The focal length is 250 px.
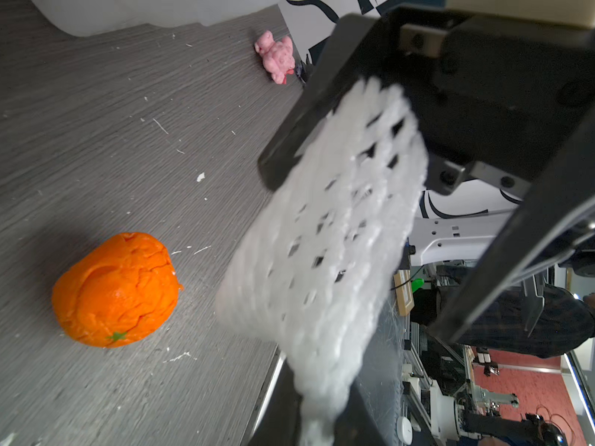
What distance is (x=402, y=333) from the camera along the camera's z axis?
80.0 cm

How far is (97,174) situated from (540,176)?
255mm

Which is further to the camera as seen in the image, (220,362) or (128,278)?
(220,362)

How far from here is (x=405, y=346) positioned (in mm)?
764

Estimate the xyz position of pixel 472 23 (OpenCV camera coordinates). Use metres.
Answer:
(0.060, -0.064, 0.080)

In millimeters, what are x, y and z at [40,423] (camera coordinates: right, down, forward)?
(-150, 110, 159)

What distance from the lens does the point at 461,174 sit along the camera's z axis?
0.109m

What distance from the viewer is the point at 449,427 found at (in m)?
0.789

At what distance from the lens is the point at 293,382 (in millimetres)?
71

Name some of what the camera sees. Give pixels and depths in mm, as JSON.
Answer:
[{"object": "orange", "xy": [116, 290], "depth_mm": 146}]

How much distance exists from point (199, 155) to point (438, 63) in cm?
24.5

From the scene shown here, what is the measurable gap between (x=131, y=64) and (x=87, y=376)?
0.237 meters

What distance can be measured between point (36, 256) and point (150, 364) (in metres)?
0.107

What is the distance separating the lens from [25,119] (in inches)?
6.70

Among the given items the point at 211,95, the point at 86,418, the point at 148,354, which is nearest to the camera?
the point at 86,418

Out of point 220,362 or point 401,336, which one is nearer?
point 220,362

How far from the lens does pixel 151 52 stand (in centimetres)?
24.8

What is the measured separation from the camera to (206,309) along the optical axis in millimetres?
257
